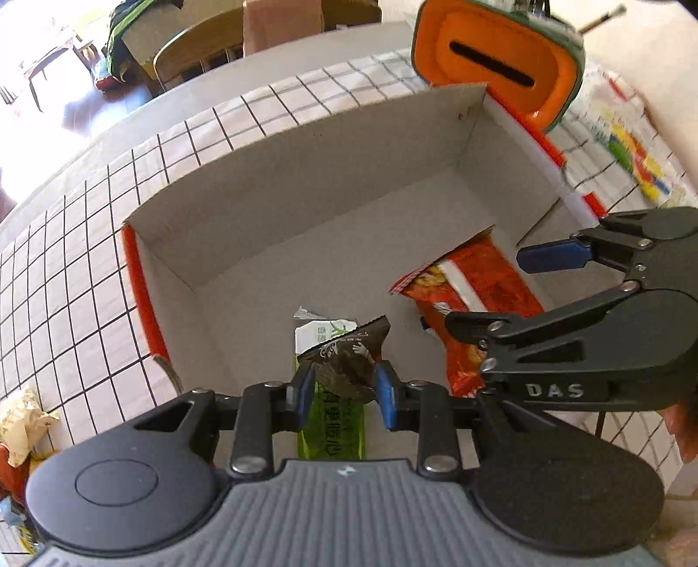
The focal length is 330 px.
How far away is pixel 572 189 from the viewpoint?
0.598ft

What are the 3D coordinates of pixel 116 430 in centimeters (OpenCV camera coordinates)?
(-5.7, 3.4, 6.1)

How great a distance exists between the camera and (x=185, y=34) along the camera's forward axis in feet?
1.325

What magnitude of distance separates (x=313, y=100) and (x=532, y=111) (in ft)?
0.844

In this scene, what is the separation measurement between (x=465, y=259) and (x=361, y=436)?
0.459 feet

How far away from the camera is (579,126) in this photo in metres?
0.351

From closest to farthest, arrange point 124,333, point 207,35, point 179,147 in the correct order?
point 124,333, point 179,147, point 207,35

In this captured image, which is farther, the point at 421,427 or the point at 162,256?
the point at 162,256

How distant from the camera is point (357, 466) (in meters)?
0.061

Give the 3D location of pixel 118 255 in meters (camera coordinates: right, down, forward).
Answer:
(-0.230, -0.037, 0.271)

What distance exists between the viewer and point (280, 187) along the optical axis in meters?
0.215

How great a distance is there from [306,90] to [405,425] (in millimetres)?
395

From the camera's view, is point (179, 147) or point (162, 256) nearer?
point (162, 256)

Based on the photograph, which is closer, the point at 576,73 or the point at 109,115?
the point at 576,73

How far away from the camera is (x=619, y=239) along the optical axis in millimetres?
124

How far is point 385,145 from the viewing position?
22.9 cm

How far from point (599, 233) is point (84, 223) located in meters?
0.474

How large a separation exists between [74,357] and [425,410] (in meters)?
0.326

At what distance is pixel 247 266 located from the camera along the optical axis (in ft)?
0.863

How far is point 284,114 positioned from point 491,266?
28.2 cm

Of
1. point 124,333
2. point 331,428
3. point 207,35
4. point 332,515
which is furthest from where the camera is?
point 207,35

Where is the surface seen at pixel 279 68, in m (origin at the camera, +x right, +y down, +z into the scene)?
(-0.093, -0.314, 0.373)

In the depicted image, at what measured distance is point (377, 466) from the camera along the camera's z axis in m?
0.061
